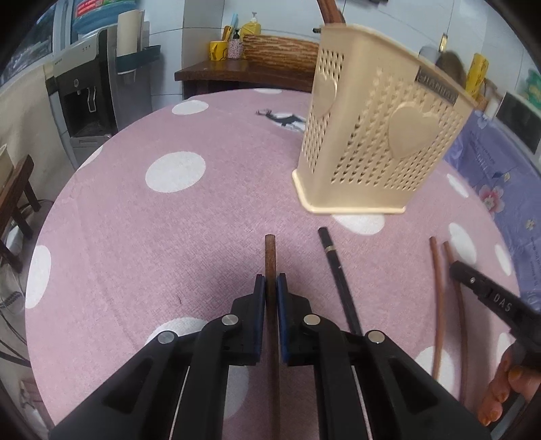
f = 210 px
From the viewpoint of this photo, the surface at x=285, y=181 is 208 mm away.
By my estimate, the surface at x=238, y=203 is 181 mm from the camera.
Looking at the surface at x=290, y=248 and the surface at x=240, y=91, the camera sits closer to the surface at x=290, y=248.
The distance from the camera to the surface at x=385, y=232 is 184 mm.
The estimated distance from the surface at x=240, y=91 to the surface at x=445, y=265 is 490 mm.
From where the picture was taken, the surface at x=365, y=276 is about 152 mm away.
The camera is separated from the surface at x=445, y=265 by 169 mm.
Measured point to point, the surface at x=238, y=203 and the surface at x=290, y=248 are 61 mm apart.
